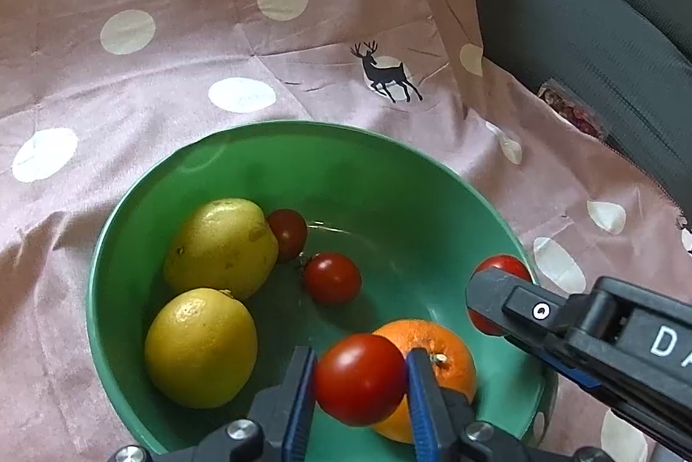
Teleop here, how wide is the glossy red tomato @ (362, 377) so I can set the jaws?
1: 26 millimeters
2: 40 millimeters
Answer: 1: 26 millimeters
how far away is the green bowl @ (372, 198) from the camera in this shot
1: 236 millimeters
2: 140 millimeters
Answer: 1: 236 millimeters
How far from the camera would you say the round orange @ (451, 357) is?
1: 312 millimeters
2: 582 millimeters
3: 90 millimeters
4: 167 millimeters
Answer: 4: 167 millimeters
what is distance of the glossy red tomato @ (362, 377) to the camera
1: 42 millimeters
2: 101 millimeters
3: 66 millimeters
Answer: 2: 101 millimeters
